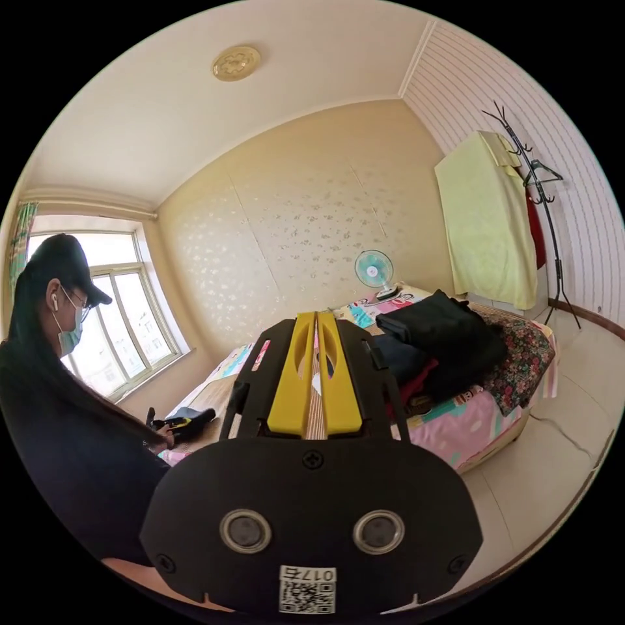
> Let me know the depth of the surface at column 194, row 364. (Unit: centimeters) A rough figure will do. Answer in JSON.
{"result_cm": 191}
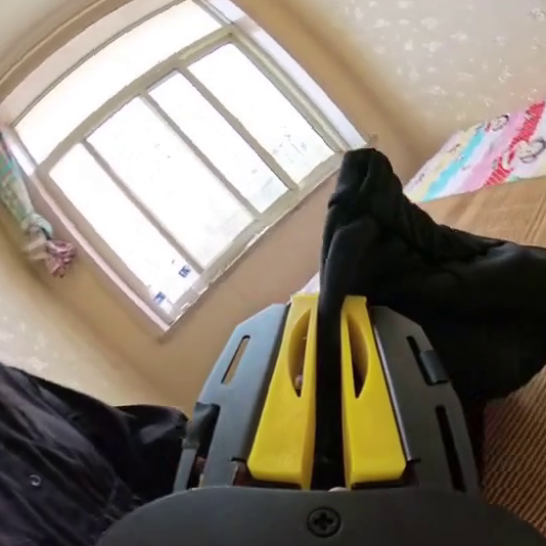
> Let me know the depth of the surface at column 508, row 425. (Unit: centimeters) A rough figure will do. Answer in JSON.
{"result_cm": 24}
